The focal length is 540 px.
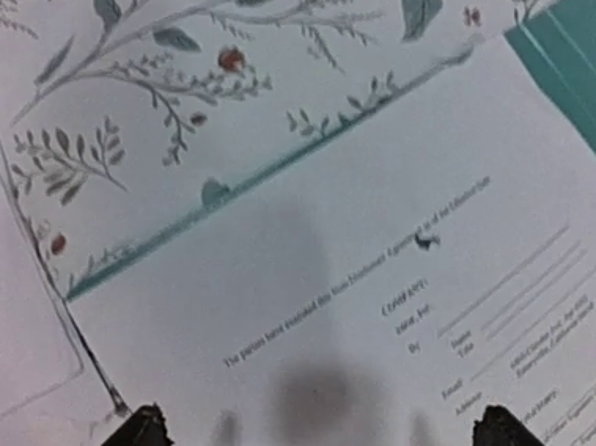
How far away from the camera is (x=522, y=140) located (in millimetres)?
210

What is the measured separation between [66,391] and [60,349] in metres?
0.016

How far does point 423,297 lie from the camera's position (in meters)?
0.197

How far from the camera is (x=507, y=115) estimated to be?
8.31 inches

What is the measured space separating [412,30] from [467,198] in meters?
0.081

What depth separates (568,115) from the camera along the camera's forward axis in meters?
0.220

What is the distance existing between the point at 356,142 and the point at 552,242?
0.092 meters

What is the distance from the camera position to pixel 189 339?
189mm

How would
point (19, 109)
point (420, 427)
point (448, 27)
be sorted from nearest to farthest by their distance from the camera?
point (420, 427) < point (19, 109) < point (448, 27)

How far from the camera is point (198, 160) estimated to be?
0.206m

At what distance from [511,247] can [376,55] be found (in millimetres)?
99

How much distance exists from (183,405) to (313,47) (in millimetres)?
154

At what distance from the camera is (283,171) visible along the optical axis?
0.673 feet

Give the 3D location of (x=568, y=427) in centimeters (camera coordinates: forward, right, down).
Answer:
(18.7, 10.7, 8.6)

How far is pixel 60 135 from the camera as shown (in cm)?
20.5

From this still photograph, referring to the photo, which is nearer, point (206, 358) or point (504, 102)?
point (206, 358)

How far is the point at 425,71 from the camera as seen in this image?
221 millimetres

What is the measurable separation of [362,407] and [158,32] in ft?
0.574

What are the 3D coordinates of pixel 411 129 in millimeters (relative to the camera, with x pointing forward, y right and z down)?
(208, 45, -37)

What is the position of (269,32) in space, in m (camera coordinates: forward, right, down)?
(0.221, -0.013, -0.082)

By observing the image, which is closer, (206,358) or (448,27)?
(206,358)

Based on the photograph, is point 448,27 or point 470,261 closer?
point 470,261

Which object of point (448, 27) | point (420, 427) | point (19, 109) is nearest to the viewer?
point (420, 427)
